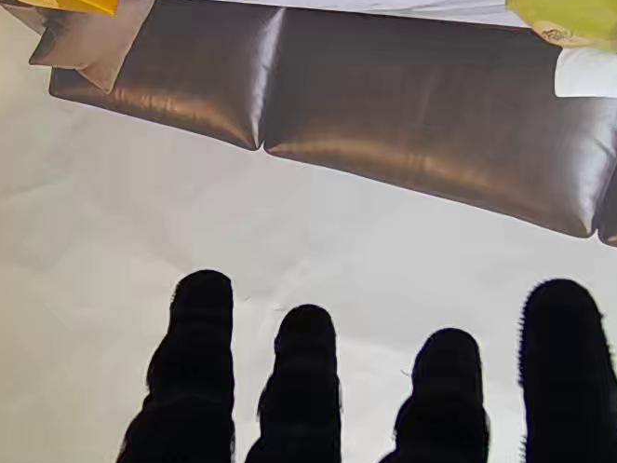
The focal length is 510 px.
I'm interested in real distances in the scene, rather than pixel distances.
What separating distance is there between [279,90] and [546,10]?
431 mm

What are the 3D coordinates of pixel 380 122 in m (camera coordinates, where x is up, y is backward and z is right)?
(0.125, -0.591, 0.081)

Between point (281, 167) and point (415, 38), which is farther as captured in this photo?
point (281, 167)

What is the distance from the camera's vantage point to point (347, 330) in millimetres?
618

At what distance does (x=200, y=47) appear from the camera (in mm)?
679

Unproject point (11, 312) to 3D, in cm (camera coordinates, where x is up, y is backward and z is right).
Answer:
(-13.8, -83.2, -50.7)

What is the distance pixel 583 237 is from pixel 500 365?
0.517ft

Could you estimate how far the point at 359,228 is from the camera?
609mm

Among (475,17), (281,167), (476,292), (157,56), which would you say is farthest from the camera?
(157,56)

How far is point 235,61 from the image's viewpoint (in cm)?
66.0

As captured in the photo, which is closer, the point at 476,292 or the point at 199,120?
the point at 476,292

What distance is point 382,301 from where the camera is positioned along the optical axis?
60.2 cm

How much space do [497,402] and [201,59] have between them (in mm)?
557

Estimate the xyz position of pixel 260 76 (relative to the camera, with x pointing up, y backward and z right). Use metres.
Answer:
(0.198, -0.648, -0.063)

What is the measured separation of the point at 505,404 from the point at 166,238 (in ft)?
1.550

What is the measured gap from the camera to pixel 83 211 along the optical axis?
763 millimetres

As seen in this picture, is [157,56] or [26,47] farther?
[26,47]

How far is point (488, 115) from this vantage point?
0.548 metres

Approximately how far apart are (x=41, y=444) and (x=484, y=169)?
2.638 ft

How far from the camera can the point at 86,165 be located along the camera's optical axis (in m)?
0.759

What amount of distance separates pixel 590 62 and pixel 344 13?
1.309ft

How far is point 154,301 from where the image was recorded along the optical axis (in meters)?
0.719

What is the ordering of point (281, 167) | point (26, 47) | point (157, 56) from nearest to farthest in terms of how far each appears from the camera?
point (281, 167) → point (157, 56) → point (26, 47)
